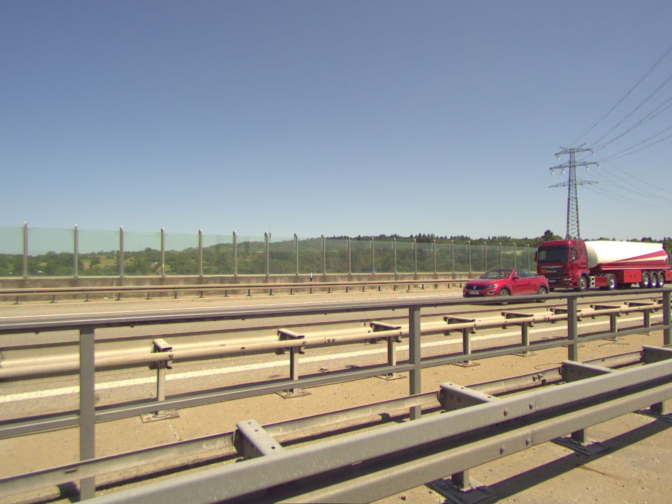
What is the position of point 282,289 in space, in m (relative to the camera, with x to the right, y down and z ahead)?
(-3.32, 2.20, 25.26)

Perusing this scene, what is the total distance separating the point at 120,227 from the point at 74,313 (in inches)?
319

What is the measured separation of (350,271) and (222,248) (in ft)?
105

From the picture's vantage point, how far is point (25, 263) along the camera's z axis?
18525mm

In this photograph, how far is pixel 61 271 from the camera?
1925 cm

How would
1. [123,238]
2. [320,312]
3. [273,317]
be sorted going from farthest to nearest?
[123,238] → [320,312] → [273,317]

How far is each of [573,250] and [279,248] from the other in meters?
39.1

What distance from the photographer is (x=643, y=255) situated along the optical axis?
107ft

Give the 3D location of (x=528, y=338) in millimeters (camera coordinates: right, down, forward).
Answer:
(3481, 1516, 7639)

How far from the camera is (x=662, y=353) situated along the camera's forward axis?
599 cm

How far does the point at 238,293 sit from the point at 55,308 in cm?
890

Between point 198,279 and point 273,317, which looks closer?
point 273,317

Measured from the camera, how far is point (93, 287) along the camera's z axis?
61.7ft

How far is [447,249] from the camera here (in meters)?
33.8

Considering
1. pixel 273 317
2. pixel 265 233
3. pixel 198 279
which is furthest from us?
pixel 265 233

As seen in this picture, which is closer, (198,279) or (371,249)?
(198,279)

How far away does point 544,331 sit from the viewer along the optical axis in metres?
8.97

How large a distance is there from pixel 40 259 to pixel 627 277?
3722cm

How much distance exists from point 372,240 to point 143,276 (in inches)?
591

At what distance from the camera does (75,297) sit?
18.7 m

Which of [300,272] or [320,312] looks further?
[300,272]

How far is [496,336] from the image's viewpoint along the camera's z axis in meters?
8.30

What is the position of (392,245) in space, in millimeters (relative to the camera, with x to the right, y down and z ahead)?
(4062, -486, 30173)
